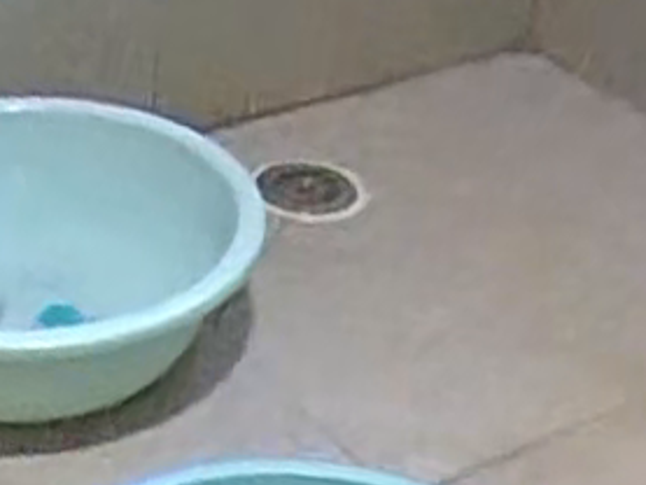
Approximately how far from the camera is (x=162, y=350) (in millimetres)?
996

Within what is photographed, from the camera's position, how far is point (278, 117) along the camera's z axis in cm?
141.4

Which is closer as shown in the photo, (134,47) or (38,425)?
(38,425)

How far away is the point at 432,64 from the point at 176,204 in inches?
15.35

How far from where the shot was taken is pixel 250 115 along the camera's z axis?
1.412m

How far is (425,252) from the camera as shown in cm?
128.0

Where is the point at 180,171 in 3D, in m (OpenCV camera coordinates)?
(-0.103, -0.051, 1.088)

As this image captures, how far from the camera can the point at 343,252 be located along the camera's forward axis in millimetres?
1215

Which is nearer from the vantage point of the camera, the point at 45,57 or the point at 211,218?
the point at 211,218

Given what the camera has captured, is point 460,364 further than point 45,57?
No

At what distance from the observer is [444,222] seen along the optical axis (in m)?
1.272

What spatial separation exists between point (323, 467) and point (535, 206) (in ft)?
1.738

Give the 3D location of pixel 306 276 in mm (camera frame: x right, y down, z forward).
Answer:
(-13, 27, 1197)

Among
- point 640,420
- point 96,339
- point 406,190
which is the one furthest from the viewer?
point 406,190

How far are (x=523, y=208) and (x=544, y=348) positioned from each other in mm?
227

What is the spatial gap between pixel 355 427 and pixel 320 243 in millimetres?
209

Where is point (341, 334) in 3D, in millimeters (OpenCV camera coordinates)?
(14, 70, 1151)

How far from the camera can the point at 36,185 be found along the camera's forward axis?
1.100 meters

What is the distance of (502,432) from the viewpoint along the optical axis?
110.2 cm

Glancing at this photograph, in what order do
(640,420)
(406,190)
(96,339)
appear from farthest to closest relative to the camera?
(406,190)
(640,420)
(96,339)

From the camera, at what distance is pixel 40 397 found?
0.997 m

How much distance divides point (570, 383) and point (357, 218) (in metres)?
0.246

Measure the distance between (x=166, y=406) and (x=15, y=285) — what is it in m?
0.153
